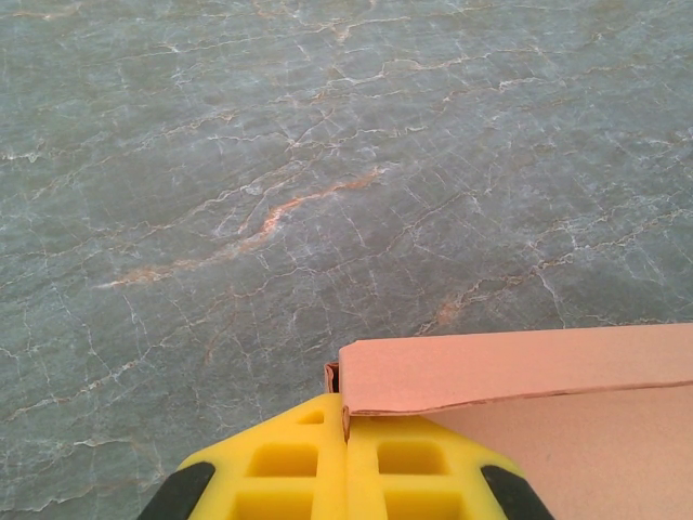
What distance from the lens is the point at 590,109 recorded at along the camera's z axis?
0.322 meters

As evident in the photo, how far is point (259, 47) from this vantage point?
34.4cm

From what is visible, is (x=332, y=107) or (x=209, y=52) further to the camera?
(x=209, y=52)

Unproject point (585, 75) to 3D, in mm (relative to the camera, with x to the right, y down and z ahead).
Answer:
(199, -152, 345)

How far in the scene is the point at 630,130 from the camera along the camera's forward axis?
0.311 meters

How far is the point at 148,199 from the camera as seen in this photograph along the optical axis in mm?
258

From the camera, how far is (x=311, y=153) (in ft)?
0.931

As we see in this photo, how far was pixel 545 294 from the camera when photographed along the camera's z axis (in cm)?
23.6

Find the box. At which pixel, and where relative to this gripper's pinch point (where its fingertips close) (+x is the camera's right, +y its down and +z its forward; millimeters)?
(520,374), offset (37, -11, -3)

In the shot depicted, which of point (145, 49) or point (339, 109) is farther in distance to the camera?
point (145, 49)

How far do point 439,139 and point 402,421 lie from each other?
254 mm

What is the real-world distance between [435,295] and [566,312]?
7.2cm

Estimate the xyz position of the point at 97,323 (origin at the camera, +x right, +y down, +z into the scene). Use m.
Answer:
(-0.124, 0.032, 0.215)

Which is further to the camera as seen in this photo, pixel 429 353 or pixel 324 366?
pixel 324 366

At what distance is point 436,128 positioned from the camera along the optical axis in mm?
302

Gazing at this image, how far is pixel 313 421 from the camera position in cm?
8.1

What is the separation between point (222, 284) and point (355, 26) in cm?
26.7

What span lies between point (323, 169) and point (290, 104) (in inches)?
2.66
